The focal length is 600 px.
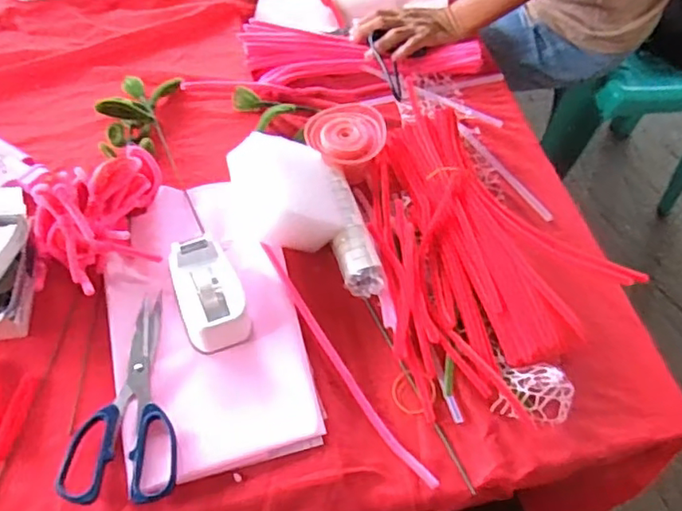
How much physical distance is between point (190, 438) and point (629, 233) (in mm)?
1115

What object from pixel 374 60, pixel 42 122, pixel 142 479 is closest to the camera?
pixel 142 479

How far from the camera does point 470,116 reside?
71.0 cm

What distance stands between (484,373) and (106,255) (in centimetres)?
35.6

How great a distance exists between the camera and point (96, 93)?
0.684 m

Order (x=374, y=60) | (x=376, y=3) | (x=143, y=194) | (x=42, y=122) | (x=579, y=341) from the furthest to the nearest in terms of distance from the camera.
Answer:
1. (x=376, y=3)
2. (x=374, y=60)
3. (x=42, y=122)
4. (x=143, y=194)
5. (x=579, y=341)

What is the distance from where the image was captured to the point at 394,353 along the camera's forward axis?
21.22 inches

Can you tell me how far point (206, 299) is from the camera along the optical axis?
50.3cm

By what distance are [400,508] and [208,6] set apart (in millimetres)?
653

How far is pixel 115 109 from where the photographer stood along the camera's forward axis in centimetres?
63.3

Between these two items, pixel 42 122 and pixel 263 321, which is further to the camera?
pixel 42 122

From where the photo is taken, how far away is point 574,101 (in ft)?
3.054

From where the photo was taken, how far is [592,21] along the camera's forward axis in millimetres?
797

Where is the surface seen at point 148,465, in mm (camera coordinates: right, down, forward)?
(-147, 160, 454)

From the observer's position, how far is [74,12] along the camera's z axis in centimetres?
76.0

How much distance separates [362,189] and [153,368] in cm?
28.3

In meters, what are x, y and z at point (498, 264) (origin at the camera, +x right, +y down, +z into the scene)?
(0.148, 0.009, 0.559)

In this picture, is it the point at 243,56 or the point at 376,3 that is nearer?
the point at 243,56

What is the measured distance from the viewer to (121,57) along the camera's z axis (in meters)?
0.718

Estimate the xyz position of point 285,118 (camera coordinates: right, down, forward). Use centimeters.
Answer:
(-6.4, -15.8, 68.9)

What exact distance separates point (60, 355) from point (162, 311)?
0.299ft

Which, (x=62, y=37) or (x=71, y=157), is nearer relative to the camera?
(x=71, y=157)

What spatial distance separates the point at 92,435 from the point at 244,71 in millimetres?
455
